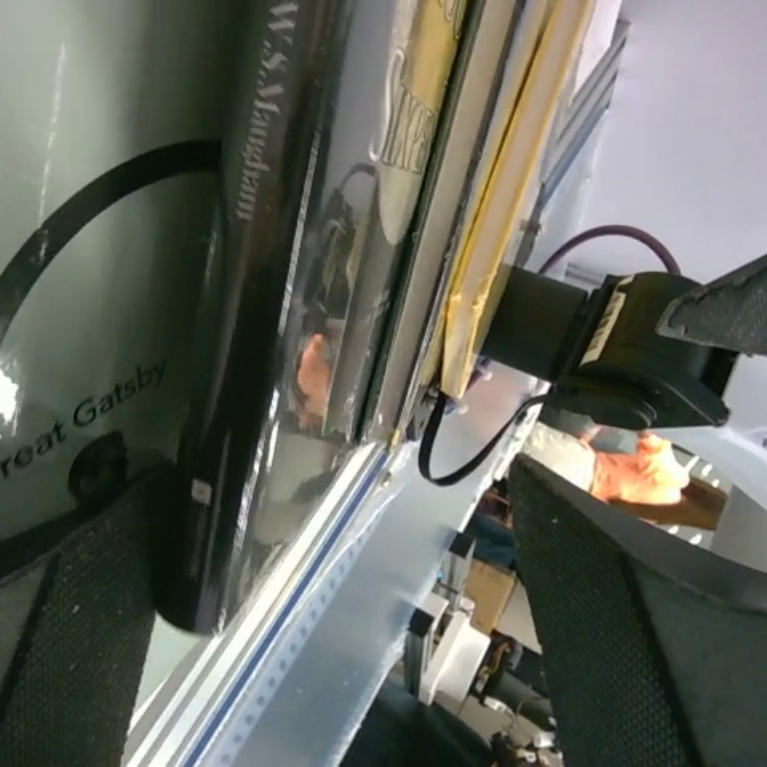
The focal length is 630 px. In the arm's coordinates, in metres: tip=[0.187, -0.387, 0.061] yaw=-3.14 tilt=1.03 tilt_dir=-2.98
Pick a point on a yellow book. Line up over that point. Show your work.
Yellow book: pixel (507, 198)
Going straight down, the gripper lands at: (314, 453)
Error right in the image ≈ 0.136 m
Error up in the image ≈ 0.008 m
Image right, in the arm's axes = (cos(yaw), sin(yaw)) = (cos(-3.14), sin(-3.14)) = (-1.000, -0.002)
Image up, in the arm's axes = (-sin(yaw), cos(yaw)) = (0.002, -1.000)
Move = error right × image right + error up × image up = 0.136 × (-1.000, -0.002) + 0.008 × (0.002, -1.000) = (-0.136, -0.008) m
Goal = tip + move = (0.187, -0.387) + (-0.136, -0.008) = (0.051, -0.395) m
Distance to move = √((-0.136)² + (-0.008)²) = 0.136 m
Lined up before moving (within 0.02 m)? 0.136 ≥ 0.02, so no
